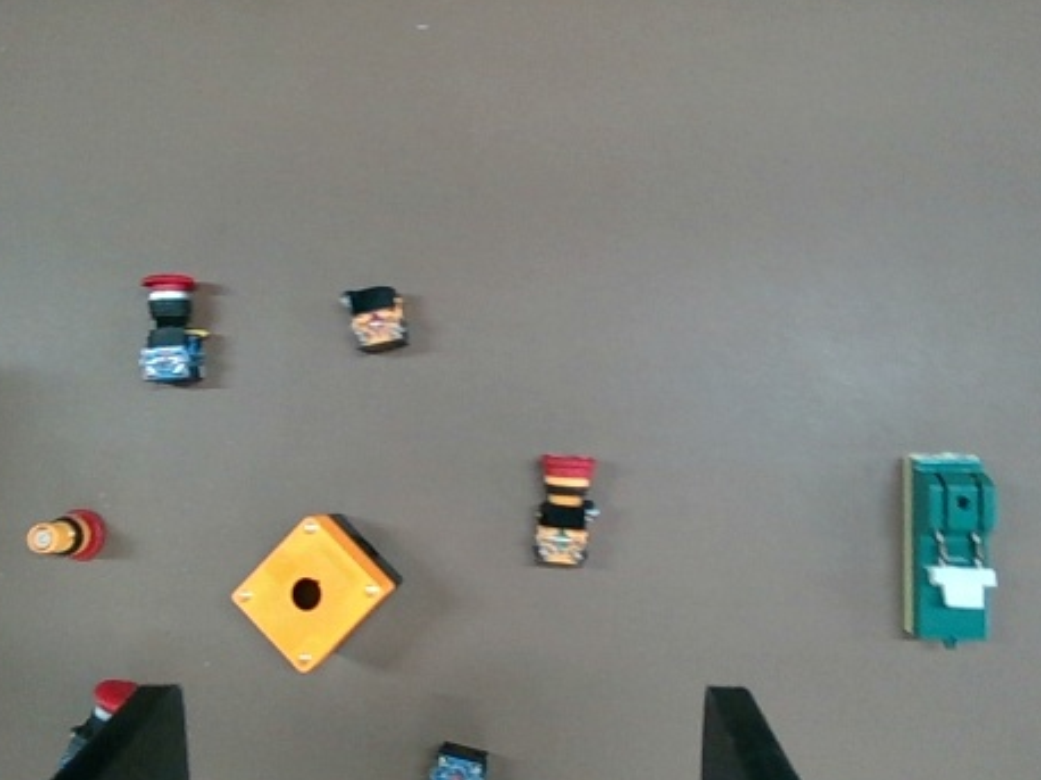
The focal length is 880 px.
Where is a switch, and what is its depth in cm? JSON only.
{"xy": [948, 546], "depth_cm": 56.8}
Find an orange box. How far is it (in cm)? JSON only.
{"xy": [312, 592], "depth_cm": 58.7}
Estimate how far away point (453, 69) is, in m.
0.66
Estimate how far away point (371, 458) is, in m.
0.65
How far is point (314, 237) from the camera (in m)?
0.66
